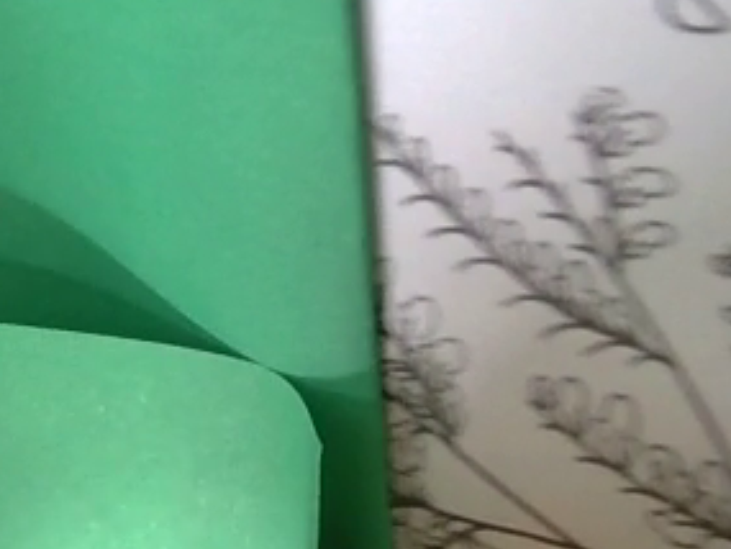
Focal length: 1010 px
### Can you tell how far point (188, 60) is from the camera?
Around 8.3 centimeters.

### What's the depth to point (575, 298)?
The depth is 6.9 centimeters.

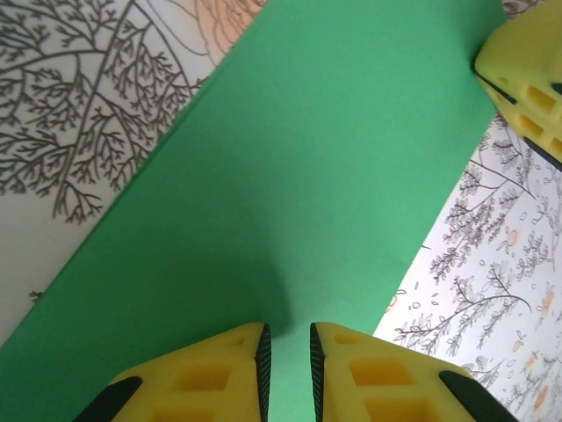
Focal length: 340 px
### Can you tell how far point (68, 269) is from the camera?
Around 7.0 centimeters.

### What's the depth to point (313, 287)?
The depth is 10.9 centimeters.

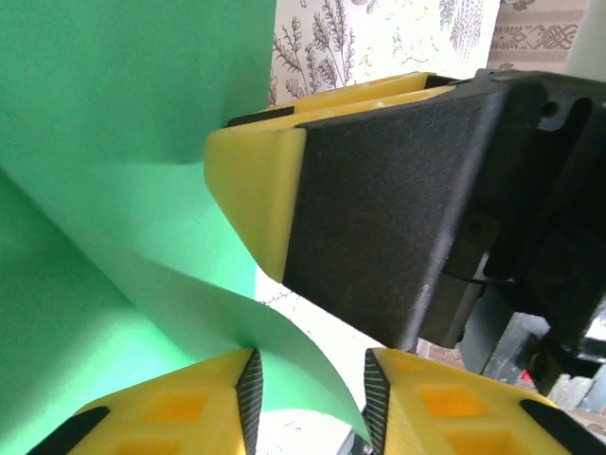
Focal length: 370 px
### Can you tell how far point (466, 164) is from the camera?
Around 6.7 centimeters.

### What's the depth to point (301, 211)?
The depth is 7.7 centimeters.

